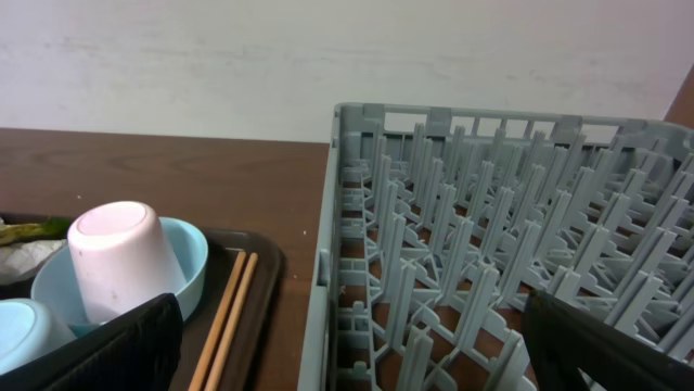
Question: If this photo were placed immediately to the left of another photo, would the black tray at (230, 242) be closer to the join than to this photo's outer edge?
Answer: no

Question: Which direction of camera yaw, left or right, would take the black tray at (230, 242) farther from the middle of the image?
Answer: right

